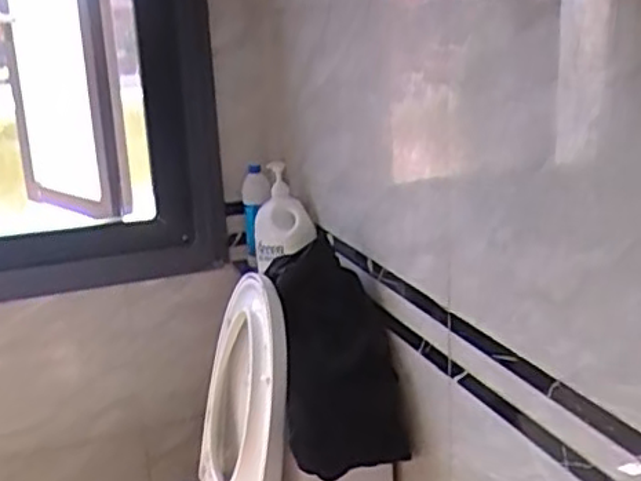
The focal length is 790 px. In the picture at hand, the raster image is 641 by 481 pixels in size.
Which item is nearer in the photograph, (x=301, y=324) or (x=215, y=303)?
(x=301, y=324)

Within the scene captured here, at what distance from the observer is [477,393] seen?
1028mm

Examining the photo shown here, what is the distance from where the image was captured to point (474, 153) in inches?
40.35

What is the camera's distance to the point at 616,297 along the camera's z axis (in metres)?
0.750

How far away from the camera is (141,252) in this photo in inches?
66.25

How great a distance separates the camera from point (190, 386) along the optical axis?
5.517 feet

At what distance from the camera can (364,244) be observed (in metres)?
1.312

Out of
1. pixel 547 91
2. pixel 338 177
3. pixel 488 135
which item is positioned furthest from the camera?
pixel 338 177

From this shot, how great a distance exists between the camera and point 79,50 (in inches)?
66.97

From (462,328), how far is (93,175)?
3.495ft

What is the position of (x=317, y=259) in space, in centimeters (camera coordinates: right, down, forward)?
(-0.5, 3.3, 135.8)

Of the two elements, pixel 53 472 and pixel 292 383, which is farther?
pixel 53 472

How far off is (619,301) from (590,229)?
7.2 cm

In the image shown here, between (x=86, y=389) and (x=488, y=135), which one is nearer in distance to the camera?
(x=488, y=135)

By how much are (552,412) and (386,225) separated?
430 mm

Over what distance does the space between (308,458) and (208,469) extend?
38.9 cm

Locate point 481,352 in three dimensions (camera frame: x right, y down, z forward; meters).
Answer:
(0.204, 0.141, 1.002)

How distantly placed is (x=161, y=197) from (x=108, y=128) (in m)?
0.204

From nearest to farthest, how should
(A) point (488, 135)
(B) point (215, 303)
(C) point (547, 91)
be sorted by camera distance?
1. (C) point (547, 91)
2. (A) point (488, 135)
3. (B) point (215, 303)

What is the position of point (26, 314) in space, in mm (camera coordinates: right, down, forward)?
(-622, 158, 1671)

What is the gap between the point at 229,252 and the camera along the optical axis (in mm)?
1720

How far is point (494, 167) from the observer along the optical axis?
0.993 metres

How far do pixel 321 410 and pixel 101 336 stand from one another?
703mm
